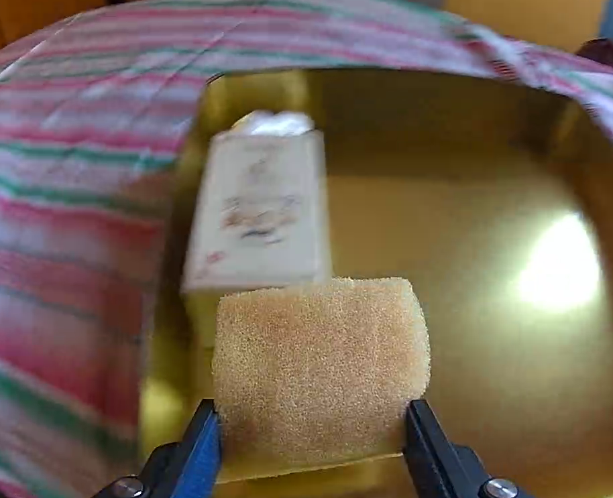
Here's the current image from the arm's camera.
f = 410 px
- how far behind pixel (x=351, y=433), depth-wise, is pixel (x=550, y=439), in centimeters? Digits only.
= 4.9
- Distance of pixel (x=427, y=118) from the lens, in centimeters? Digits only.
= 27.9
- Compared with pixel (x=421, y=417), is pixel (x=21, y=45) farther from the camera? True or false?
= true
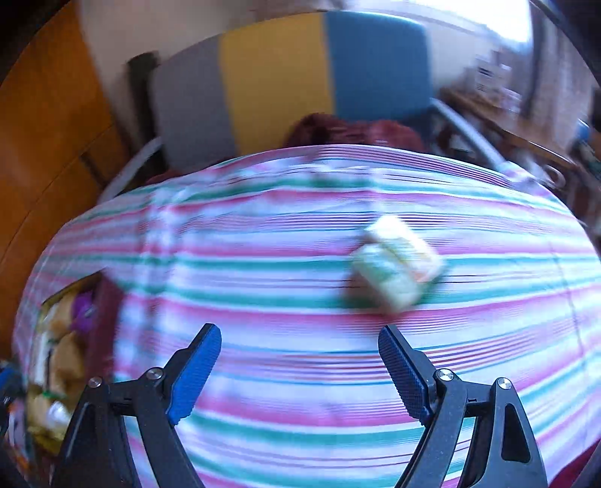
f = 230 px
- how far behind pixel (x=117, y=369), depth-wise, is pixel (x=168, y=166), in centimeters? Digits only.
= 68.7
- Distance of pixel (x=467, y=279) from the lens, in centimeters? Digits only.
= 21.3
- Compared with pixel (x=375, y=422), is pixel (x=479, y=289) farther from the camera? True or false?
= true
